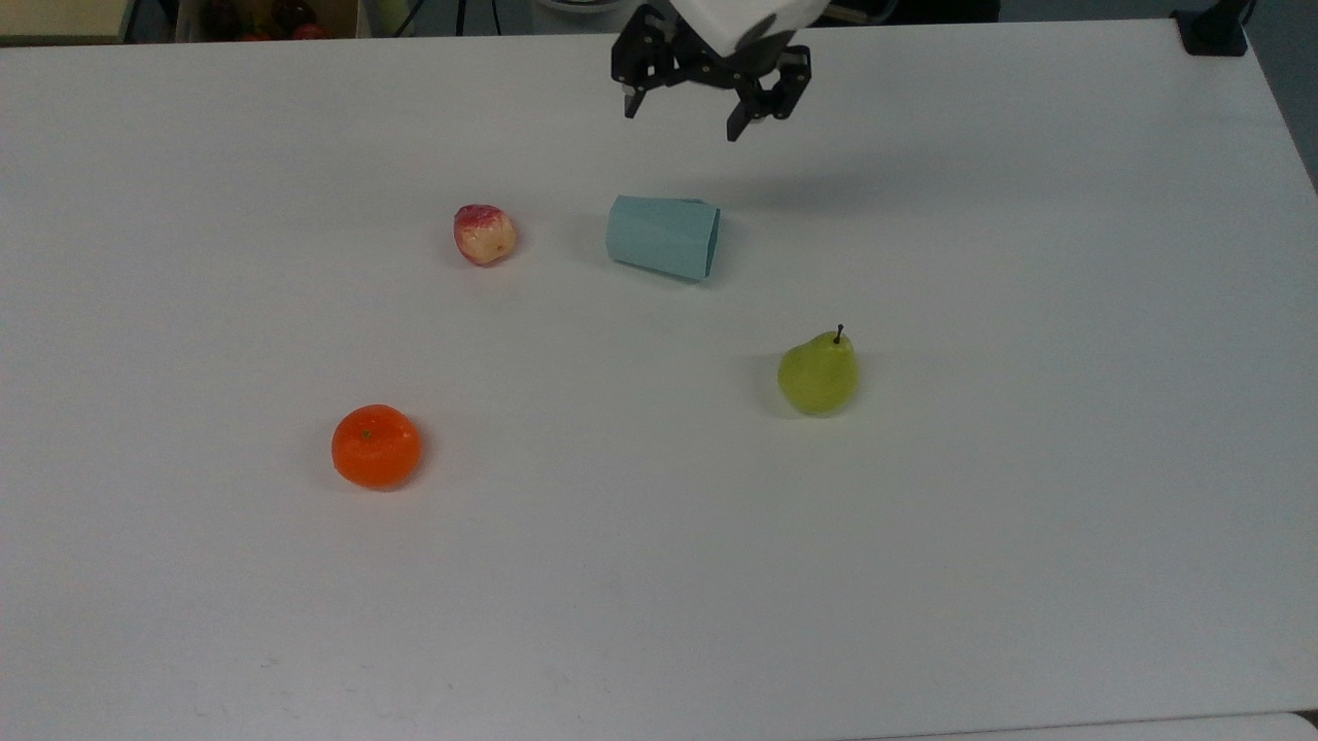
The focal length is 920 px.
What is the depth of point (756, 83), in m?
0.74
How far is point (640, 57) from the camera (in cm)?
69.3
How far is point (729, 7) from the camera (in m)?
0.57
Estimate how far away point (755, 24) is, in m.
0.58
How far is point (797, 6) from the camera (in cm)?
59.0
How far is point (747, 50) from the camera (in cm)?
64.8
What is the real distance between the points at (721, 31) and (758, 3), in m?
0.03
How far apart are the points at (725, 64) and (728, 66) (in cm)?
0.3
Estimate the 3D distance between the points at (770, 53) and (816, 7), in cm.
5.5
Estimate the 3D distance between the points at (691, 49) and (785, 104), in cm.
9.9
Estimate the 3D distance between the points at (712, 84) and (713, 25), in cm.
14.9
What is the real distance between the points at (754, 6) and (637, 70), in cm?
16.3
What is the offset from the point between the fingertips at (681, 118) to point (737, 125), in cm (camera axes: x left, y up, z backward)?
-4.8, -0.7, 0.6
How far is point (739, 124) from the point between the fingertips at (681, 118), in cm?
5.1
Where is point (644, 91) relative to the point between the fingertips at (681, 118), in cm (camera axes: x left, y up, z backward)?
3.1, 0.9, 4.9
